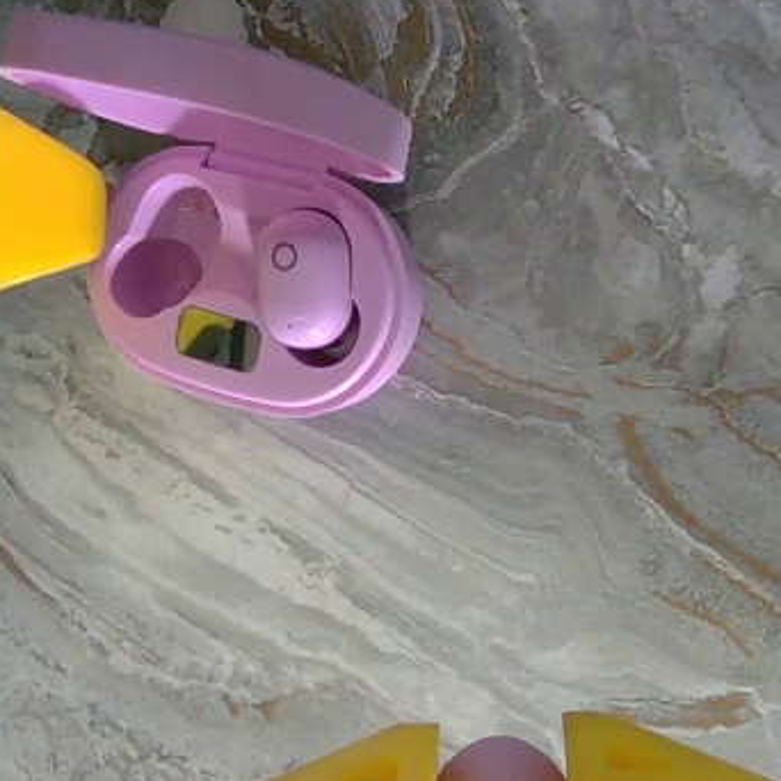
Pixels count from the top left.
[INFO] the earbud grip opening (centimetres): 1.4
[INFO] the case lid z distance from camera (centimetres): 11.0
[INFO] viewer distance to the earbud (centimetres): 13.7
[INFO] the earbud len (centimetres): 2.1
